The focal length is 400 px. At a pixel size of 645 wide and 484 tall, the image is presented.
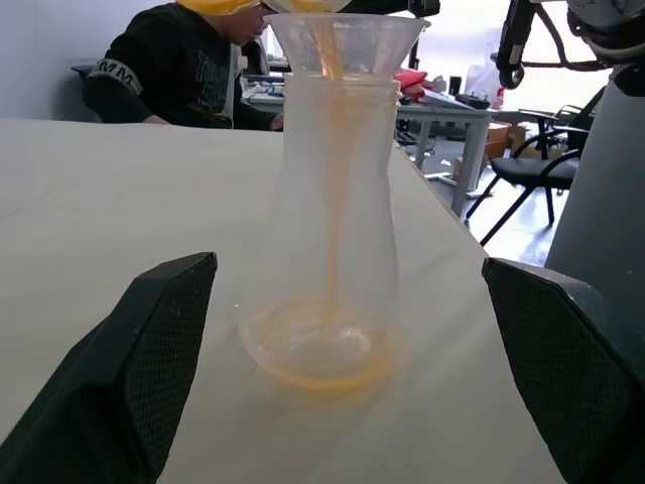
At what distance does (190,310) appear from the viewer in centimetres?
8.3

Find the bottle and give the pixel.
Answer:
[331, 216]

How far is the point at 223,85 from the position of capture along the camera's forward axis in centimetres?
103.5

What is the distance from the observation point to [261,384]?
0.176 meters

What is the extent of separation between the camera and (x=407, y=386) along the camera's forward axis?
0.182m

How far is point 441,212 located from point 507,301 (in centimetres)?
34.8

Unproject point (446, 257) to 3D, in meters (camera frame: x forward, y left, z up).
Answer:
(0.327, -0.107, -0.012)

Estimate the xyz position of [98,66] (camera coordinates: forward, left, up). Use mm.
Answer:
(870, 474, 386)

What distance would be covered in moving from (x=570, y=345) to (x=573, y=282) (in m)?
0.013

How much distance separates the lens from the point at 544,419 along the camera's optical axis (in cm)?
7.5

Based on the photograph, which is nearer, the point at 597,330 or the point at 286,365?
the point at 597,330

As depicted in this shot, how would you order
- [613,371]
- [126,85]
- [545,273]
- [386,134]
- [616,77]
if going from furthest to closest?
[126,85], [616,77], [386,134], [545,273], [613,371]

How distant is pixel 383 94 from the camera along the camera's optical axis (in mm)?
137

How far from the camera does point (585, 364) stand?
0.209 feet

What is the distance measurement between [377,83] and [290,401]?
130mm

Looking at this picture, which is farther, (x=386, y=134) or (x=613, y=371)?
(x=386, y=134)

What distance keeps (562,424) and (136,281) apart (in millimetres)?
81

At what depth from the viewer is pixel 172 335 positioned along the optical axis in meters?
0.072
